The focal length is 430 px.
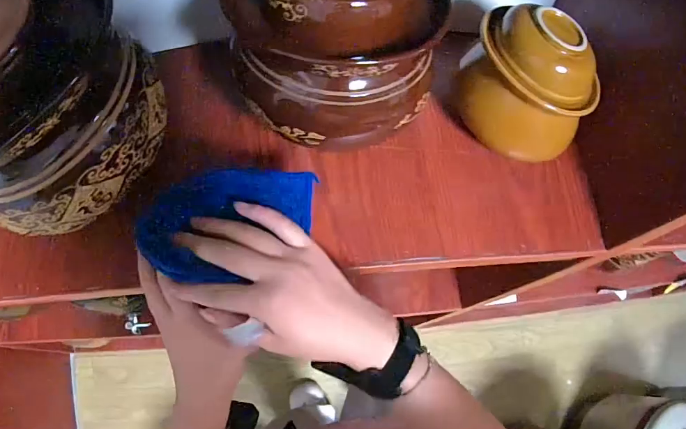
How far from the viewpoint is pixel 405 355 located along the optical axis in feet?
0.980

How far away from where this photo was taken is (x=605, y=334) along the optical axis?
1369 millimetres

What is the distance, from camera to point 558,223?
44.1cm

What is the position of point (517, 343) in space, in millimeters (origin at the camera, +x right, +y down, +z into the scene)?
(634, 413, 1374)

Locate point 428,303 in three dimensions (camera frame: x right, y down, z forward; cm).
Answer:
(18.2, 17.7, 87.3)

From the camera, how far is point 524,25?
345 millimetres

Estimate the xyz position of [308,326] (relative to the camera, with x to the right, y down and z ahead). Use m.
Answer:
(-0.023, 0.075, 0.281)

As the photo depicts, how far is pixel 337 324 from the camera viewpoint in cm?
28.5

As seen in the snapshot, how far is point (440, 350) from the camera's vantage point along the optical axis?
1.377m

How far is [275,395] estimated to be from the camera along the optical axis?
4.096 ft

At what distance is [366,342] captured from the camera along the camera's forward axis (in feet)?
0.952

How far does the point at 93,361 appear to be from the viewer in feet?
4.009
